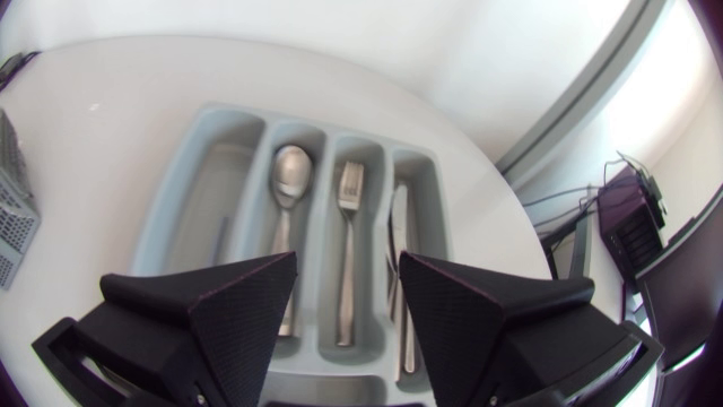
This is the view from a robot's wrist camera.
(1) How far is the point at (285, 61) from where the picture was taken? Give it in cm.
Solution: 43.1cm
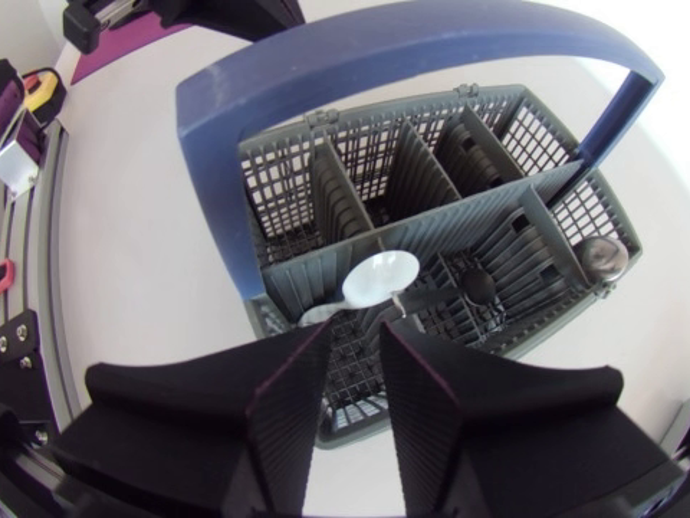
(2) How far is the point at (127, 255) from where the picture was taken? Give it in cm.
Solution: 25.5cm
